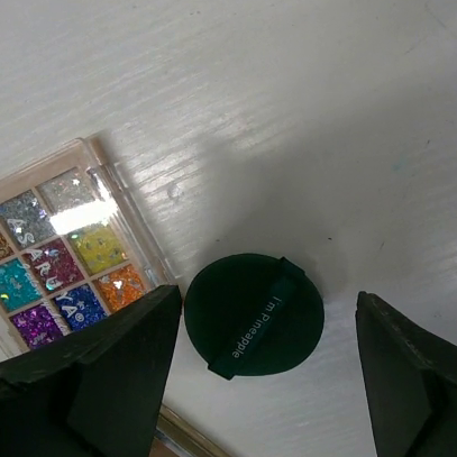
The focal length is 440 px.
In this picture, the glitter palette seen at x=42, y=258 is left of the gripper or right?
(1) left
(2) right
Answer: (1) left
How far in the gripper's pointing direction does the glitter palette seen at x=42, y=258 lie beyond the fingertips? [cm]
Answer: 1.7 cm
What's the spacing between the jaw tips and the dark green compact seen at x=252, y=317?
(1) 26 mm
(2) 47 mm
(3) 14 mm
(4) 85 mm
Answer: (3) 14 mm
